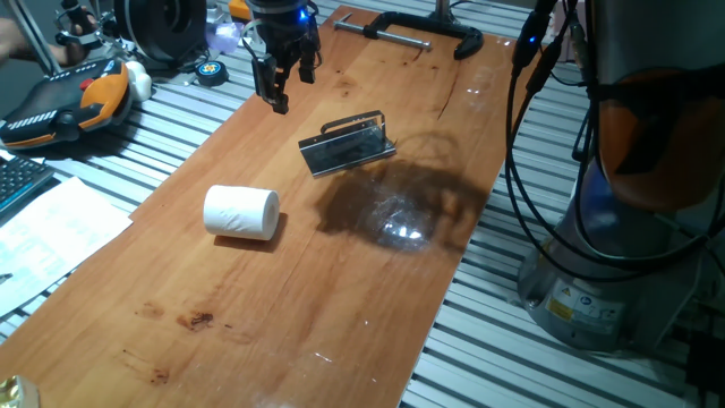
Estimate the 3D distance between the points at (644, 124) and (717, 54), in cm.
7.7
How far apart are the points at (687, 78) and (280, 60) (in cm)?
50.9
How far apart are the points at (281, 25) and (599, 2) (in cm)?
40.5
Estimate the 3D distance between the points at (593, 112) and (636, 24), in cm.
9.4
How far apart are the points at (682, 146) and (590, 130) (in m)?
0.087
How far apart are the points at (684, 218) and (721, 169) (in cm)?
5.6
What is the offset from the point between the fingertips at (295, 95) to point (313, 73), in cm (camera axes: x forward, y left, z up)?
0.8, -2.8, 3.9
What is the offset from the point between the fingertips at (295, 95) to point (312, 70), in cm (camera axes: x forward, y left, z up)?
0.4, -2.7, 4.1
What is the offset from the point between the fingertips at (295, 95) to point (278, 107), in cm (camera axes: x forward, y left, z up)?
-4.8, 2.0, -2.7
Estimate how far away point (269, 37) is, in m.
0.726
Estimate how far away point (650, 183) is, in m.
0.494
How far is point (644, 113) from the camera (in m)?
0.475
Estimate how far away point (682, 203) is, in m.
0.494
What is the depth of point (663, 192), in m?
0.493
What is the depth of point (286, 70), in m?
0.761
